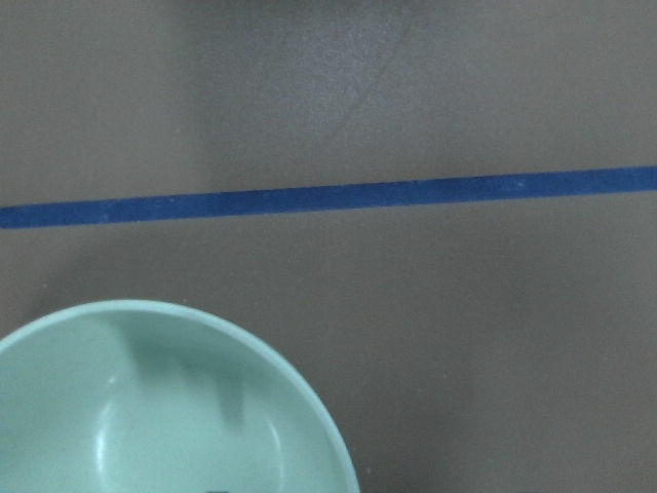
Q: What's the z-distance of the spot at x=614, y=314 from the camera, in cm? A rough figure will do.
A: That's 19cm.
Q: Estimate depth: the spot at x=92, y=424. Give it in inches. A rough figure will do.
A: Estimated at 7in.
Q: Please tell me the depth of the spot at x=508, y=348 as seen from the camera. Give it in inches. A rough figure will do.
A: Approximately 7in.
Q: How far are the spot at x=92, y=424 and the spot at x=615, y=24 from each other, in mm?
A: It's about 257mm.
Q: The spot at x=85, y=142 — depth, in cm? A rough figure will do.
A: The camera is 19cm from the spot at x=85, y=142.
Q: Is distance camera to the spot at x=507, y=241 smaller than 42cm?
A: Yep
